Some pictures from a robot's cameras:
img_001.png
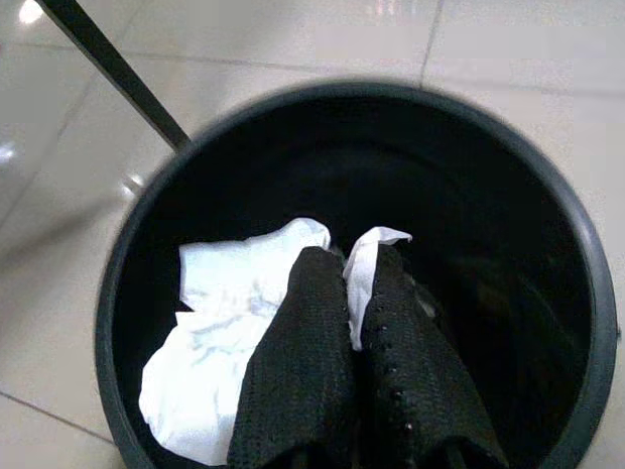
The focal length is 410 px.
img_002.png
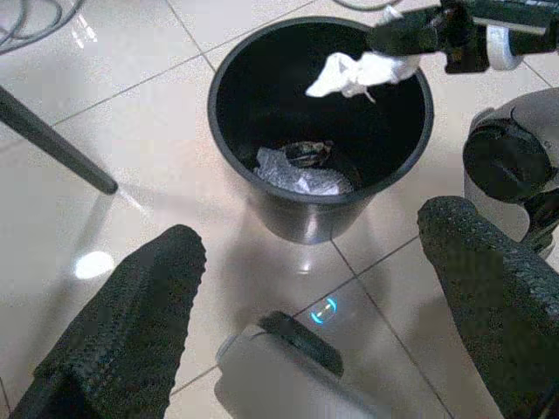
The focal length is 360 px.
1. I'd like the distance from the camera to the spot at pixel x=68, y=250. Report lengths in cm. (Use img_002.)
About 58.3 cm.
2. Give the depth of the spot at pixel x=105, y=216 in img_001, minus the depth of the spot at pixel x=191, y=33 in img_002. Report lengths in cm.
-19.7 cm.
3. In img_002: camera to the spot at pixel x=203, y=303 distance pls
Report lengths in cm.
About 55.0 cm.
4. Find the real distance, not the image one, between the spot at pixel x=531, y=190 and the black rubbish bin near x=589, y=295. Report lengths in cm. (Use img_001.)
About 6.0 cm.
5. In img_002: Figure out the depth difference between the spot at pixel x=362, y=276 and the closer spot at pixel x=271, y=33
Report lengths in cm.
About 14.9 cm.
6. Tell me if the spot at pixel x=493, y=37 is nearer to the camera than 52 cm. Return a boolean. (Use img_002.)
True
